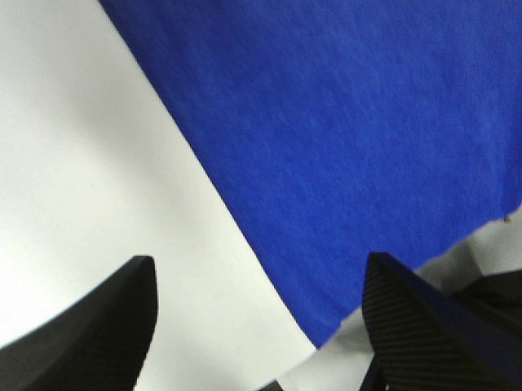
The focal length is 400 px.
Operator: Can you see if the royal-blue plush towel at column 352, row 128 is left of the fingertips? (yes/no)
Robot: No
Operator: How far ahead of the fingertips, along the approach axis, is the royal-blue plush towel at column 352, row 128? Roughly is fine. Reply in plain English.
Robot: Measured along the approach axis, the fingertips are short of the royal-blue plush towel at column 352, row 128 by 15 cm.
